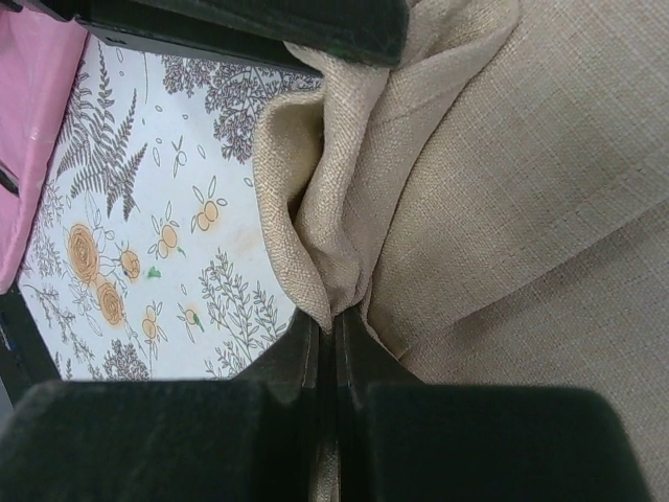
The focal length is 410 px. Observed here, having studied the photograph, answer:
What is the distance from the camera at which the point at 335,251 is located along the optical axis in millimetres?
119

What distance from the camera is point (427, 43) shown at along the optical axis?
112mm

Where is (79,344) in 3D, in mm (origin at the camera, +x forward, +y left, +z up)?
(292, 183, -64)

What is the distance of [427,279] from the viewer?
126 millimetres

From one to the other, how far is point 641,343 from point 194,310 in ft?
0.603

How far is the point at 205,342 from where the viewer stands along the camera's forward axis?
0.684 feet

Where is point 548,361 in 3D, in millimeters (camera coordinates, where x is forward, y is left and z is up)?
(112, -59, -29)

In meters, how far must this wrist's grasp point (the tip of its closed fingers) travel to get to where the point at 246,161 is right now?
0.074

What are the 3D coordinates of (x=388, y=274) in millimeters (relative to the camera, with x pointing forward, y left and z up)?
(134, -17, -6)

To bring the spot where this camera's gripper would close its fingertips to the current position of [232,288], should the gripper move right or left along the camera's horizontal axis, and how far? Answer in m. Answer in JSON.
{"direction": "left", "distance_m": 0.046}

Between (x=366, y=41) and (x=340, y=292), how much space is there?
0.068 m

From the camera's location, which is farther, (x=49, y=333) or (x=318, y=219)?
(x=49, y=333)

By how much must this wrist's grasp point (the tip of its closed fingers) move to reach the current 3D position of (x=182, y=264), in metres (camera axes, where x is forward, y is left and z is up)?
(0.061, 0.077, 0.015)

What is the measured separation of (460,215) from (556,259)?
28 millimetres

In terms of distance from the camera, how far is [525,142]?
0.108 meters

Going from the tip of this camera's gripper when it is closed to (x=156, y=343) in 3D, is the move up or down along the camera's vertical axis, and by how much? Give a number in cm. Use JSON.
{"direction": "down", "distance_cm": 3.1}

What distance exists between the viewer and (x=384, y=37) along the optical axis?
85 mm

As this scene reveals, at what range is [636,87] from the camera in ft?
0.302

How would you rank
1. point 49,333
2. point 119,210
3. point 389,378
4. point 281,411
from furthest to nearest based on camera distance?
point 49,333
point 119,210
point 389,378
point 281,411

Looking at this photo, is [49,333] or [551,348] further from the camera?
[49,333]

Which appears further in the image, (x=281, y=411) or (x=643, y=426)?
(x=643, y=426)

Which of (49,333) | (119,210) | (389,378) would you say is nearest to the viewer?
(389,378)

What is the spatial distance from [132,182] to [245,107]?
0.094 meters

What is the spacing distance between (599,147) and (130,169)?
0.715 ft

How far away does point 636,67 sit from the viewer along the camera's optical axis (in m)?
0.092

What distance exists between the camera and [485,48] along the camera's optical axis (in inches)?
4.20

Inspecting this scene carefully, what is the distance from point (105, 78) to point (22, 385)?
0.304m
